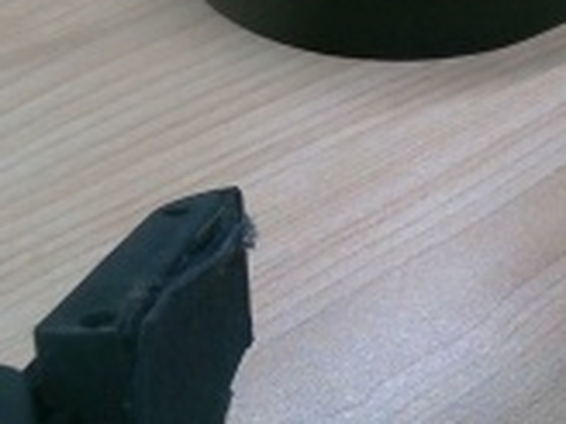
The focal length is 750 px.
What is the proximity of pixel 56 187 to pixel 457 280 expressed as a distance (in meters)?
0.098

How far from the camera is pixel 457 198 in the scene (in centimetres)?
17.5

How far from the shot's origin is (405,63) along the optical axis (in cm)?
20.9

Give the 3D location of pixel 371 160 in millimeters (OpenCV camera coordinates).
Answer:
(22, -13, 187)

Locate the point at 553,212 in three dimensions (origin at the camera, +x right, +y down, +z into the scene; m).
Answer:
(0.064, 0.000, 0.169)

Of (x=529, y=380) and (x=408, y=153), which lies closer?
(x=529, y=380)

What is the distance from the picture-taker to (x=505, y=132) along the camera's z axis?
7.39 inches

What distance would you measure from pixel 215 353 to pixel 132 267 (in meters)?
0.015

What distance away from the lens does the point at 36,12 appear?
0.793ft

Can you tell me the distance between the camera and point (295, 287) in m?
0.164

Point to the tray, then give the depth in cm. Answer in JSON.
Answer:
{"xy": [415, 18], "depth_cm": 20.0}

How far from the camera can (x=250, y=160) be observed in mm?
191

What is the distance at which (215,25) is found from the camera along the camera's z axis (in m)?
0.229

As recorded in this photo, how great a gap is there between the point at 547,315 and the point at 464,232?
28mm

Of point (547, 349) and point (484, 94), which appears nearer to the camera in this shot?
point (547, 349)

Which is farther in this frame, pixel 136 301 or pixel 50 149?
pixel 50 149

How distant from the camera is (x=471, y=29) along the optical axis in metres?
0.202

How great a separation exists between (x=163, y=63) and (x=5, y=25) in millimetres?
53
